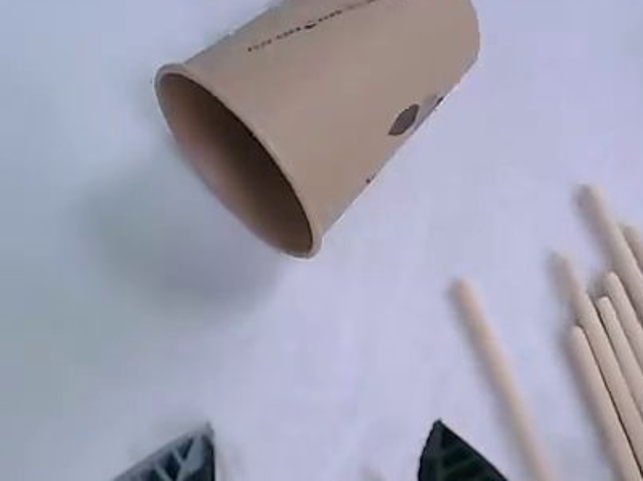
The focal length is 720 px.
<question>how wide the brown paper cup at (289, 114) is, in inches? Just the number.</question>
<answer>2.3</answer>
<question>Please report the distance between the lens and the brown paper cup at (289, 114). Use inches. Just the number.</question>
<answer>8.0</answer>
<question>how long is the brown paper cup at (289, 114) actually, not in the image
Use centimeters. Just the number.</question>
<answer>10.2</answer>
